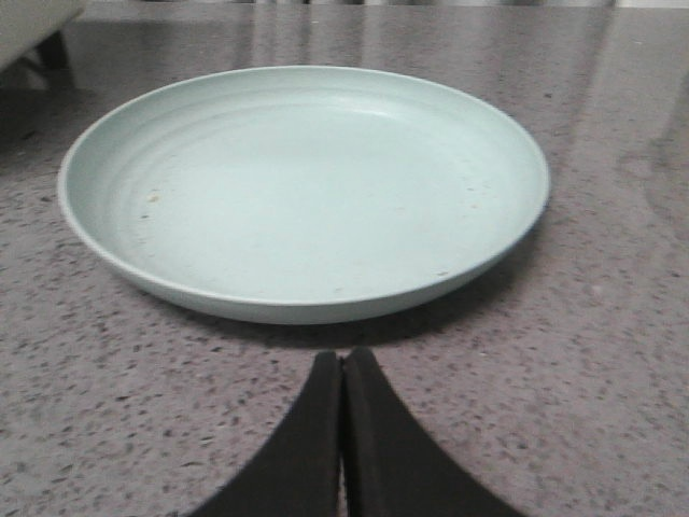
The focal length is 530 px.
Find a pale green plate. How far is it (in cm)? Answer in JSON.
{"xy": [281, 194], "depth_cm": 24.7}
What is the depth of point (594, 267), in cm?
21.5
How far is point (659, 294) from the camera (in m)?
0.20
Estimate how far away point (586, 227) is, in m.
0.24
